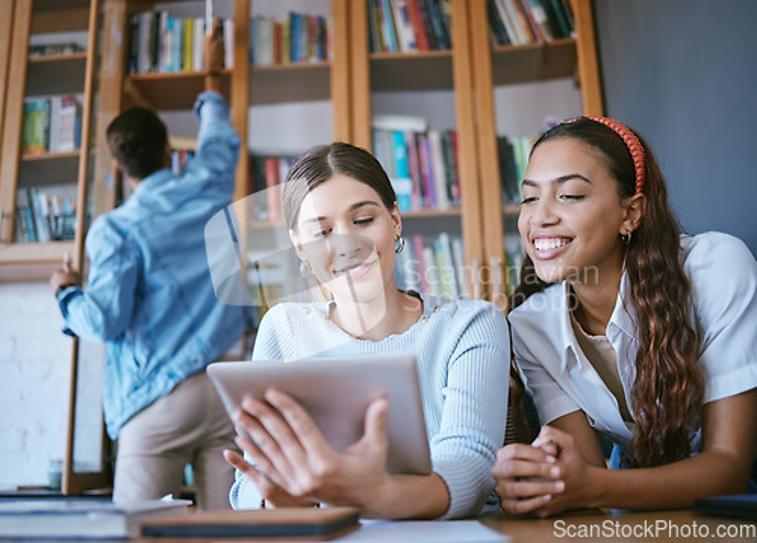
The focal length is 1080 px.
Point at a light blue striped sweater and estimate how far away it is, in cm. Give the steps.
Position in the image: (442, 372)
Endpoints: (261, 324), (506, 415)
Apparent span = sqrt((506 - 261)**2 + (415 - 324)**2) = 261 px
Real span ~ 36.5 cm
Depth = focal length * real span / apparent span = 1080 * 36.5 / 261 = 151.0 cm
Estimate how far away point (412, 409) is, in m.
1.21
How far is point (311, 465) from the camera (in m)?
1.18
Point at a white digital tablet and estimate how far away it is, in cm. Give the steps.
Position in the image: (341, 398)
Endpoints: (209, 365), (424, 422)
Apparent span = sqrt((424 - 209)**2 + (422 - 365)**2) = 222 px
Real span ~ 24.5 cm
Depth = focal length * real span / apparent span = 1080 * 24.5 / 222 = 119.2 cm
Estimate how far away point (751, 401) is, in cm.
149.6
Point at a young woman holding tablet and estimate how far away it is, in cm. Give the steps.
Position in the image: (362, 325)
Endpoints: (338, 144), (395, 516)
Apparent span = sqrt((395 - 338)**2 + (516 - 144)**2) = 376 px
Real span ~ 53.5 cm
Depth = focal length * real span / apparent span = 1080 * 53.5 / 376 = 153.7 cm
